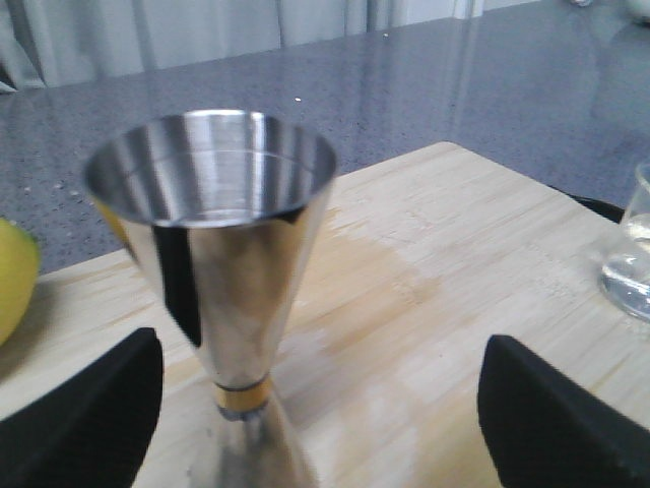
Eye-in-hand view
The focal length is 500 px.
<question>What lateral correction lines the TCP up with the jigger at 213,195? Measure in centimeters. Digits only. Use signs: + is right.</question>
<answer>-2.5</answer>
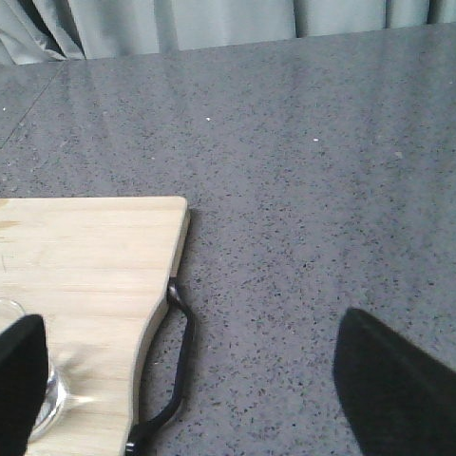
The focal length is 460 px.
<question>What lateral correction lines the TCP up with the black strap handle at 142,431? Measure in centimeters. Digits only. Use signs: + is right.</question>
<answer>-2.6</answer>
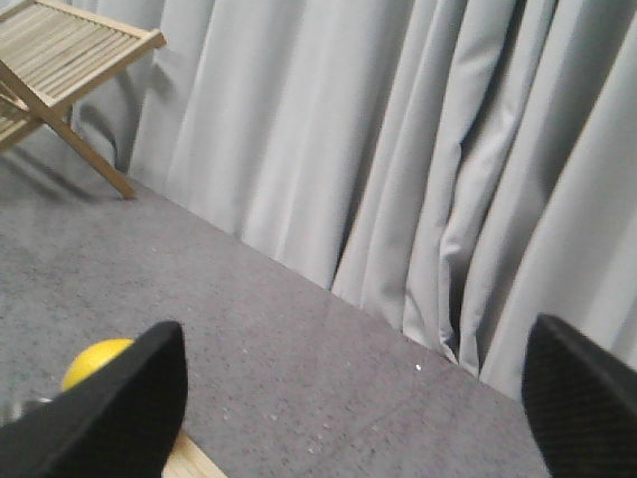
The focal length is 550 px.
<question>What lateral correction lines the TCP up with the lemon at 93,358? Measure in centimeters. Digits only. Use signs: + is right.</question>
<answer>-18.2</answer>
